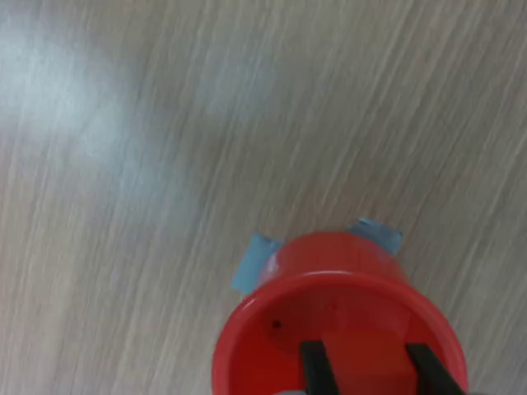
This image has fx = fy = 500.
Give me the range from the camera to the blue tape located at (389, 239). 25.0 centimetres.
